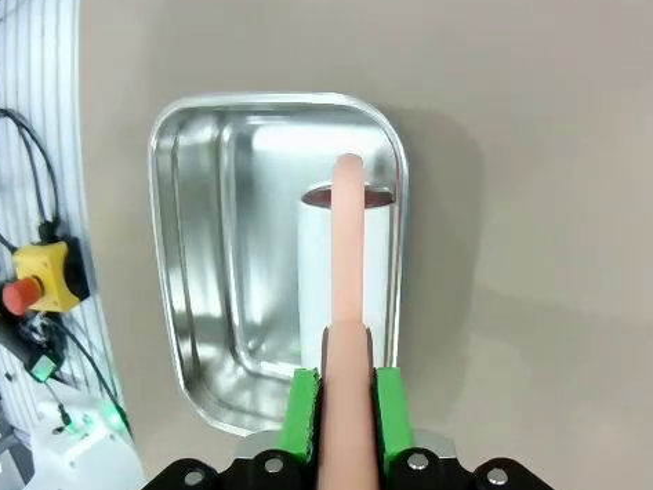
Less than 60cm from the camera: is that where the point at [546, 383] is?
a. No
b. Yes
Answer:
b.
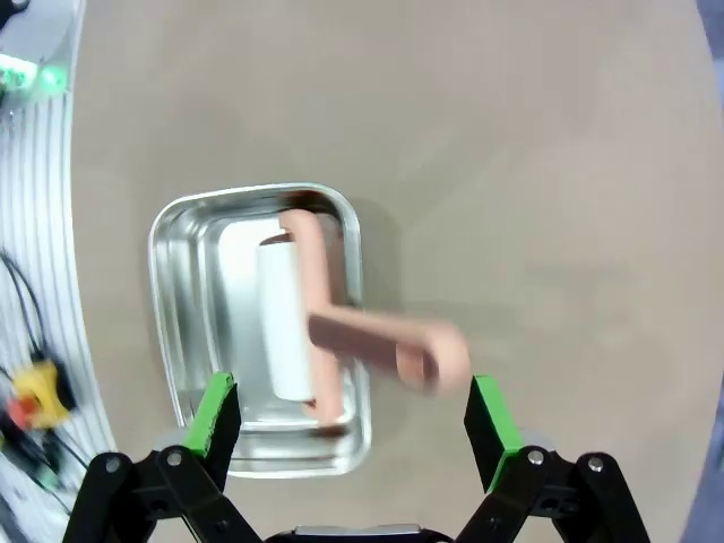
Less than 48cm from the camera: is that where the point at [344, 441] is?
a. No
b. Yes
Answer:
b.
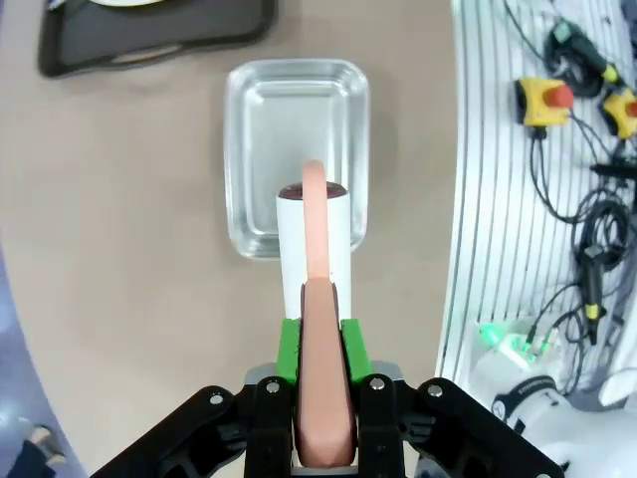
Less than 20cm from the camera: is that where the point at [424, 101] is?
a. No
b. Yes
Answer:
a.
